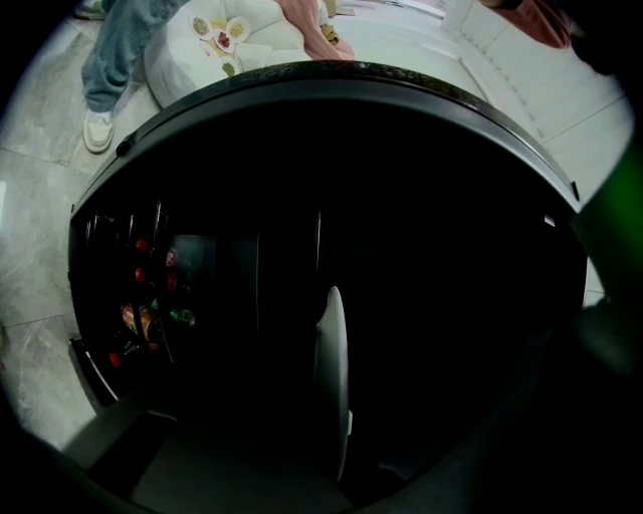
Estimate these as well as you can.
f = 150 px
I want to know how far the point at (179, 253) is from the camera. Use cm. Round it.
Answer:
32 cm
